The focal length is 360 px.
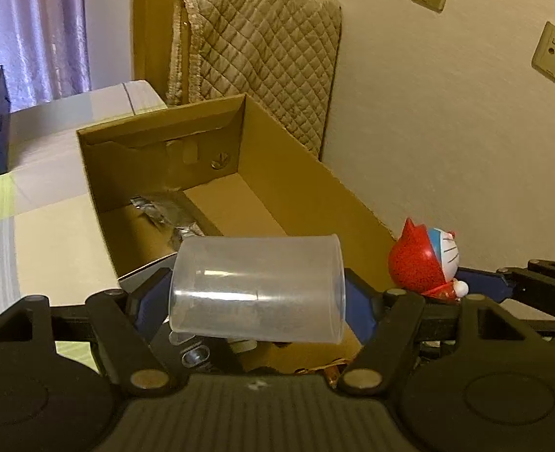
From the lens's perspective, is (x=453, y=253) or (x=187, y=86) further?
(x=187, y=86)

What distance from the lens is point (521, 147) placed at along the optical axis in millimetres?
557

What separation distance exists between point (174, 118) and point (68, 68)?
1212mm

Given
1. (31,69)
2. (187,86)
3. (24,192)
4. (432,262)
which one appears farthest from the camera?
(31,69)

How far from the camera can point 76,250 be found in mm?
386

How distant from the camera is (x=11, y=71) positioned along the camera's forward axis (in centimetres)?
106.4

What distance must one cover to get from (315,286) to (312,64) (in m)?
0.792

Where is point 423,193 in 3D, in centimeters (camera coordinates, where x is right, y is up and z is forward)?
(33.9, 7.0, 79.6)

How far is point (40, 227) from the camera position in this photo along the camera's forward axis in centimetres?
39.5

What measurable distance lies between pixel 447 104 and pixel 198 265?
694 mm

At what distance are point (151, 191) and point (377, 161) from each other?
61.4 cm

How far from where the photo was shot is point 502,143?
0.589 metres

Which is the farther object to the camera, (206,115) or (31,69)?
(31,69)

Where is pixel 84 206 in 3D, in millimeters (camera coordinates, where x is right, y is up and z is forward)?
(-254, 21, 431)

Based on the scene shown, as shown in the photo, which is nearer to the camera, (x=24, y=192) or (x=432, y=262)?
(x=432, y=262)

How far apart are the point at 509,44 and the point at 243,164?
0.521 m

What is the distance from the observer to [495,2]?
18.82 inches

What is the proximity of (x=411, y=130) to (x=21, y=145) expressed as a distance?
782 millimetres

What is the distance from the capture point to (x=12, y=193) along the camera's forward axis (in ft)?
1.368

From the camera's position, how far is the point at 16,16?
36.67 inches

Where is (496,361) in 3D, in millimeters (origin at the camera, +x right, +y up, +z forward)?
(46, -29, 62)

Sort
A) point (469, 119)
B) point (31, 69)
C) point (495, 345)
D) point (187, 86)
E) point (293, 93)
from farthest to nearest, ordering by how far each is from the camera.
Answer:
1. point (31, 69)
2. point (293, 93)
3. point (187, 86)
4. point (469, 119)
5. point (495, 345)

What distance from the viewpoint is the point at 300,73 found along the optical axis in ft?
2.655
